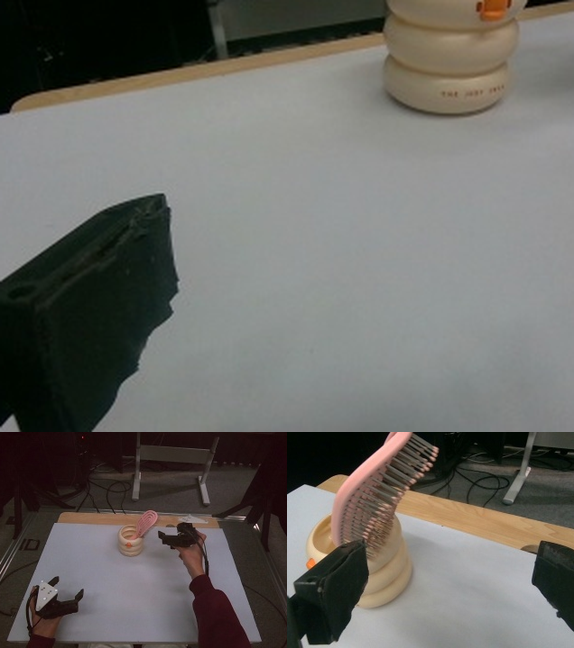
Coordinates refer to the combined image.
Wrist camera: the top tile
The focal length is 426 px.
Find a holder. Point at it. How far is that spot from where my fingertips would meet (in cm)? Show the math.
Where the fingertips would meet: pixel (378, 226), depth ≈ 11.4 cm
Holder: pixel (449, 51), depth ≈ 29.8 cm
Ahead = object depth - fingertip depth = 29.8 - 11.4 = 18.4 cm
Right of the fingertips ≈ 6.6 cm
Down from the fingertips ≈ -11.0 cm
Distance = √(ahead² + right² + down²) = √(18.4² + 6.6² + (-11.0)²) = 22.4 cm
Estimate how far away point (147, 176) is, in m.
0.278
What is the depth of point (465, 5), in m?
0.277
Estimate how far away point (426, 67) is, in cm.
31.1
